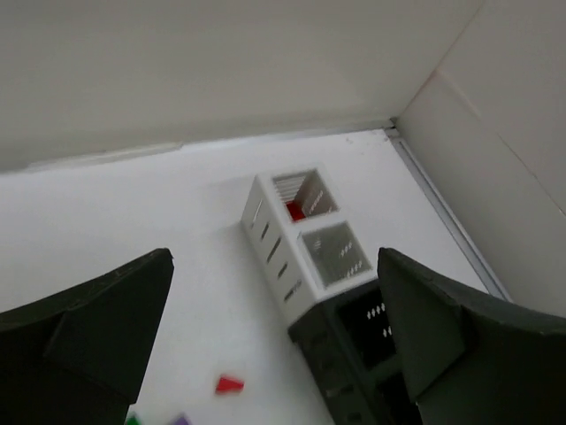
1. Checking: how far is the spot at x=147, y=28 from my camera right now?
17.3 in
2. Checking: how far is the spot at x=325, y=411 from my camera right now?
18.2 in
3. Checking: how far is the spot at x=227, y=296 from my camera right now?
19.9 in
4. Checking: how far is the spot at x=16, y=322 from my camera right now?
2.8 in
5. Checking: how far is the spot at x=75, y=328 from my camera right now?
3.3 in
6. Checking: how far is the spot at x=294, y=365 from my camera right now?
19.0 in
